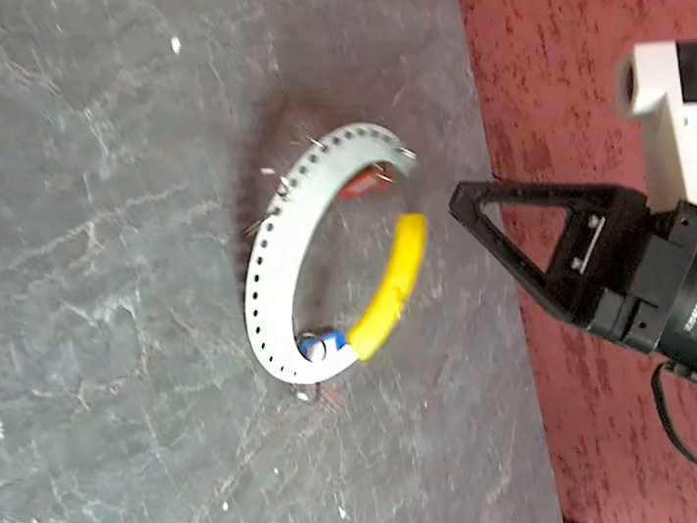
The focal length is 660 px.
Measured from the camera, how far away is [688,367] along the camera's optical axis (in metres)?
0.328

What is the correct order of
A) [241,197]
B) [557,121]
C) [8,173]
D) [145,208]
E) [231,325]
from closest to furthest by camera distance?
[8,173], [145,208], [231,325], [241,197], [557,121]

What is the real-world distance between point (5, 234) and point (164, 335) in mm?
78

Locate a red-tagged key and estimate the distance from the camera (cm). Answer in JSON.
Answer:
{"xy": [370, 179], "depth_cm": 37.5}

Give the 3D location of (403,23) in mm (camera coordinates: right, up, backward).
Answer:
(46, 190, -558)

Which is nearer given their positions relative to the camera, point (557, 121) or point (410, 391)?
point (410, 391)

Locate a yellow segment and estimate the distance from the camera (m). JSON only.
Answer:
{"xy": [391, 289], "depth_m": 0.371}

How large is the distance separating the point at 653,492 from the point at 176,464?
61.1cm

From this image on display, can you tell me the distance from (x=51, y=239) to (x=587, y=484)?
2.217ft

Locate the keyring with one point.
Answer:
(272, 267)

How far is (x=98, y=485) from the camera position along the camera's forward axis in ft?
0.791

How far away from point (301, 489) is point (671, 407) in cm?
50.9

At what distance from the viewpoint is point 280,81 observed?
1.257 feet

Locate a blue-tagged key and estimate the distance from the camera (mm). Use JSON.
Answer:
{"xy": [321, 348], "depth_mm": 353}

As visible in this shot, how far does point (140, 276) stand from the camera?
10.72 inches

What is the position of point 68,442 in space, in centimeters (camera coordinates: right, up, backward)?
(-9.9, -6.0, -23.3)

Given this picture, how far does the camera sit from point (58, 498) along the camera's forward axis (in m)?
0.226

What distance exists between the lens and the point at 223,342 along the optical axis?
30.8cm

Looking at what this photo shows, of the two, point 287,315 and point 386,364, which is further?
point 386,364

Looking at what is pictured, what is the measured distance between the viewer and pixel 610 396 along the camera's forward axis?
73.1cm

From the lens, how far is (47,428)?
22.7 cm
